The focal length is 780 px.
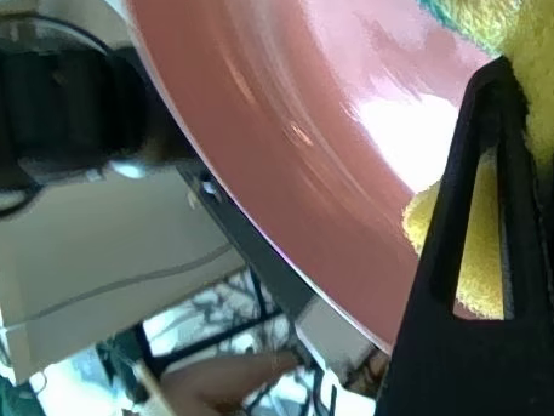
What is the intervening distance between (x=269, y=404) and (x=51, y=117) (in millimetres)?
2081

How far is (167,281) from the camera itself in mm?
1816

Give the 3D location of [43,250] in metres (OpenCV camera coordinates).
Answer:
(-0.452, 0.078, 1.718)

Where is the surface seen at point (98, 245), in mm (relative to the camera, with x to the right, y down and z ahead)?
(-359, 73, 1773)

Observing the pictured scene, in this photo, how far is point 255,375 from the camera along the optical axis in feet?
7.943

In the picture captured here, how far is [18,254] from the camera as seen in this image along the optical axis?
1695mm

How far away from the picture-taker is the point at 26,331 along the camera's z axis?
5.421 feet

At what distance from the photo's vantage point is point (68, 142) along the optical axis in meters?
0.460

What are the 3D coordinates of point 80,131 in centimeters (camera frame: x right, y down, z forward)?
(-10.5, -4.3, 46.3)

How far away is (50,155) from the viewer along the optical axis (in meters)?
0.454

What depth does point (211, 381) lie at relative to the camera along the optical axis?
2.337 metres

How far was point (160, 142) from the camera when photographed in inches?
20.30

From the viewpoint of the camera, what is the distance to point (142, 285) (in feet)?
5.824
